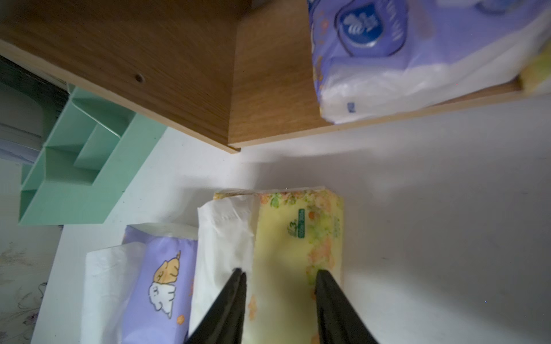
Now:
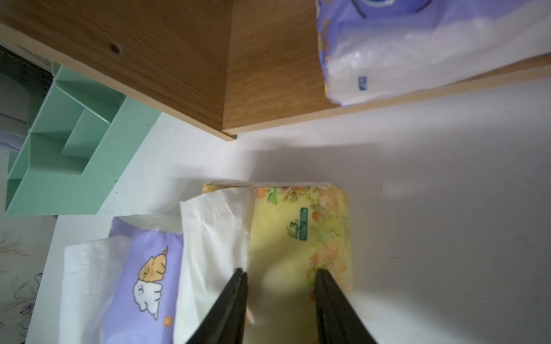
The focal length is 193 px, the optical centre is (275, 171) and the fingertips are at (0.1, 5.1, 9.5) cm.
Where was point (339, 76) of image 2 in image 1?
[331, 102]
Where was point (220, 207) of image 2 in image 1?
[228, 211]
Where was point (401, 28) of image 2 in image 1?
[379, 67]
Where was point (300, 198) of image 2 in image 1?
[298, 201]
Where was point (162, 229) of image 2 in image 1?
[175, 235]
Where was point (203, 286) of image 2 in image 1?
[213, 283]
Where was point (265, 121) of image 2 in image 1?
[266, 137]
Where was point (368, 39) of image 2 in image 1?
[353, 75]
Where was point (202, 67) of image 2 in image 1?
[210, 88]
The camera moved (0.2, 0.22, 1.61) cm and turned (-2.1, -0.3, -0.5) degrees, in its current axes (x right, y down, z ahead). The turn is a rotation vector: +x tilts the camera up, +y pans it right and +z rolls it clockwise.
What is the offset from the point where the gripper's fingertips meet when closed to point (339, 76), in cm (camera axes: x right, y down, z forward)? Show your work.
Match in image 1: (331, 102)
Lens distortion: small
With the camera's turn undone = (331, 102) rotated by (2.1, 0.3, 0.5) degrees = (334, 94)
Shift in y = 94 - 76 = 18 px
Pixels from centre = 94 - 171 = -77 px
Depth = (focal length * move down - pixels from centre * move ahead) / shift = (193 * 0.22 - (-77) * 1.61) / 18 = (42.46 - (-123.97)) / 18 = 166.43 / 18 = 9.2 cm
Right of the camera ~ 3.0 cm
Down from the camera ~ -4.2 cm
Offset = (right, down, depth) - fingertips = (3.0, -4.2, 9.2) - (0.1, 5.1, 9.5) = (2.9, -9.3, -0.3) cm
Between the fingers? no
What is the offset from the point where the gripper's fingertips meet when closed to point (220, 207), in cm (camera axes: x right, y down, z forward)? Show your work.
Match in image 1: (228, 211)
Lens distortion: small
With the camera's turn undone = (228, 211) rotated by (2.1, 0.3, 0.5) degrees = (229, 203)
Shift in x = 229 - 220 = 9 px, too small to triangulate
Depth ~ 10.7 cm
Right of the camera = (x - centre x) * depth / focal length = (220 - 275) * 10.7 / 193 = -3.0 cm
Down from the camera = (y - centre y) * depth / focal length = (207 - 171) * 10.7 / 193 = 2.0 cm
Offset = (right, down, depth) - fingertips = (-3.0, 2.0, 10.7) - (0.1, 5.1, 9.5) = (-3.1, -3.1, 1.2) cm
Between the fingers? no
